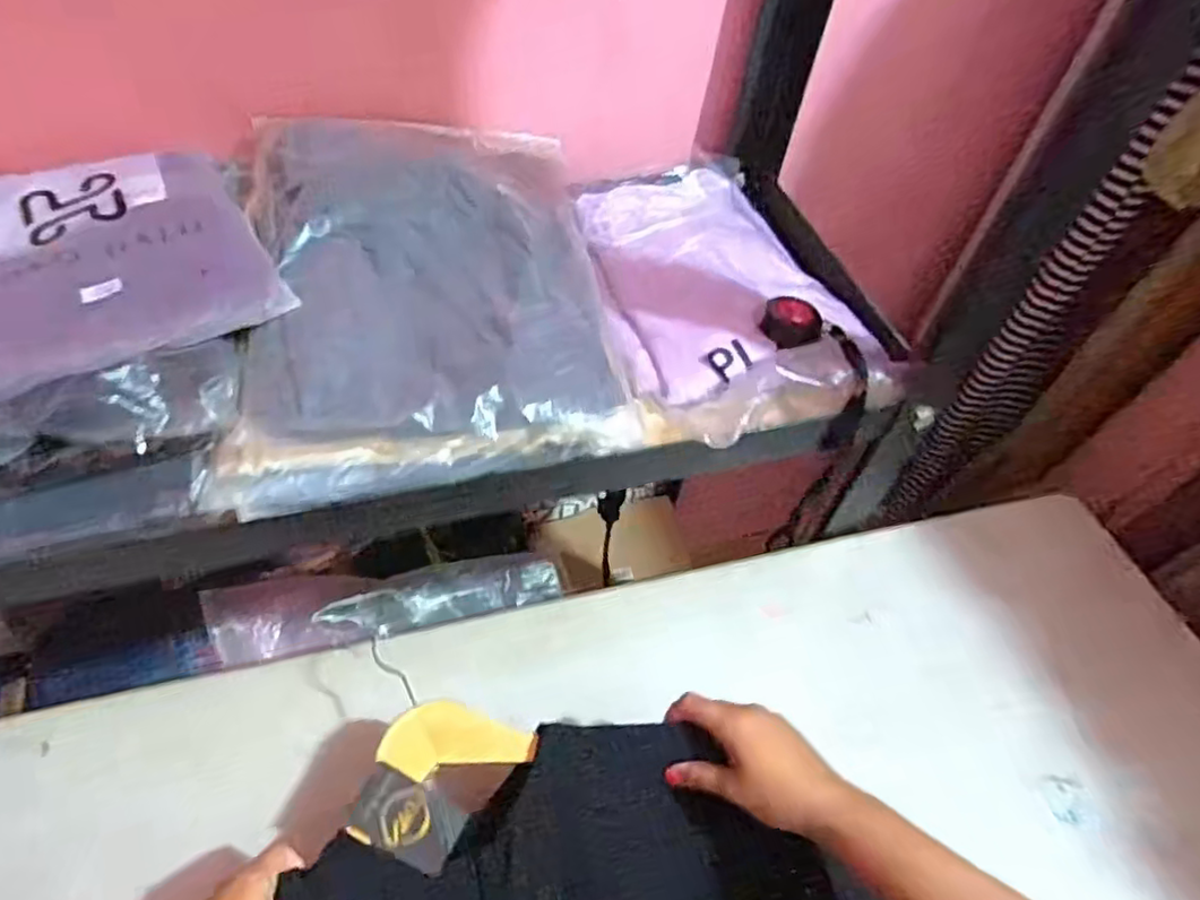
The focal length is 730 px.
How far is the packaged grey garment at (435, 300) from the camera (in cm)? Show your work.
Endpoints: (244, 398), (629, 398)
Real size ≈ 33.5 cm
Apparent size = 629 - 244 = 385 px
Distance from the camera = focal length * real size / apparent size = 730 * 33.5 / 385 = 63.5 cm
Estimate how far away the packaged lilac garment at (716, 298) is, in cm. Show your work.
Endpoints: (708, 161), (788, 426)
Real size ≈ 27.0 cm
Apparent size = sqrt((788 - 708)^2 + (426 - 161)^2) = 277 px
Distance from the camera = focal length * real size / apparent size = 730 * 27.0 / 277 = 71.2 cm
